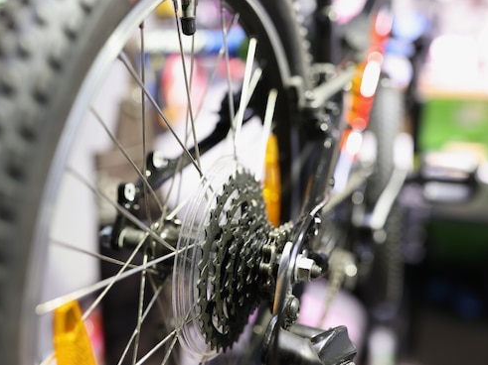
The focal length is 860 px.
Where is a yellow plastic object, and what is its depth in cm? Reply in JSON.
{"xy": [272, 182], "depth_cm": 86.5}
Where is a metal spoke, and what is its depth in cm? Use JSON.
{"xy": [187, 78], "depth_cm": 70.3}
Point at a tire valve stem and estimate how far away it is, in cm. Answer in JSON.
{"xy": [188, 12], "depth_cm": 67.3}
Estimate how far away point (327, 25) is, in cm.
92.6
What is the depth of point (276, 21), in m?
0.765
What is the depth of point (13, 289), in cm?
50.1
